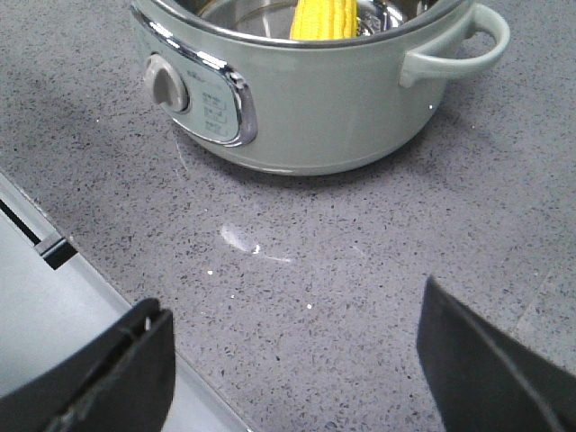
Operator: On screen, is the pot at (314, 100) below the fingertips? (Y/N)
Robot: N.
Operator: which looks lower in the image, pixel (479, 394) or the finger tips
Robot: In the image, pixel (479, 394) appears lower than the finger tips.
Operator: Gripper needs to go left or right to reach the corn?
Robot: From what I can see, right.
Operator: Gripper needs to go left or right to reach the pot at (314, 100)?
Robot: From what I can see, right.
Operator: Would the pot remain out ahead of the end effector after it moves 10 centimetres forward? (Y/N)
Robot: Y
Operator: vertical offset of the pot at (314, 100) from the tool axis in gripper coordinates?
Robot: Move the gripper 3.6 centimetres up.
